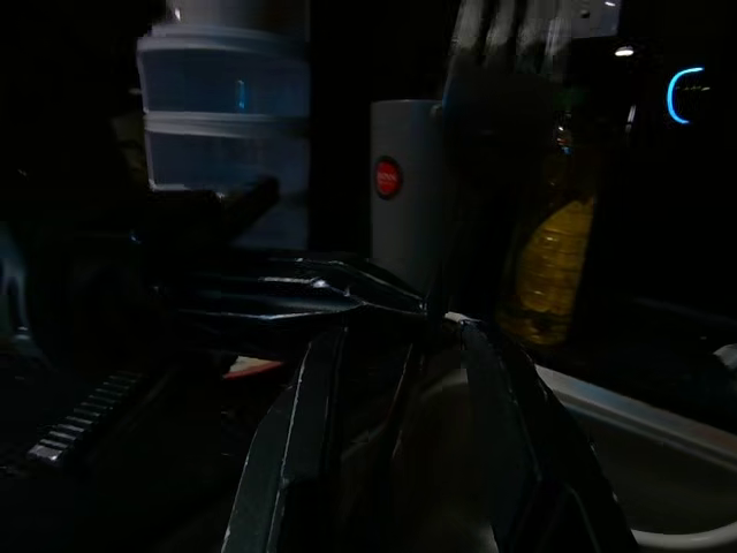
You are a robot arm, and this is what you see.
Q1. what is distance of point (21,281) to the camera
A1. Roughly 4.6 inches.

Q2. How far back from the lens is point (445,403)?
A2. Roughly 18.5 inches.

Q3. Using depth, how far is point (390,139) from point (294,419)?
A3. Roughly 18.4 inches.

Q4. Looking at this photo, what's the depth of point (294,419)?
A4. Roughly 3.0 inches.

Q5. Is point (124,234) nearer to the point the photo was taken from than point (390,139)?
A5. Yes.

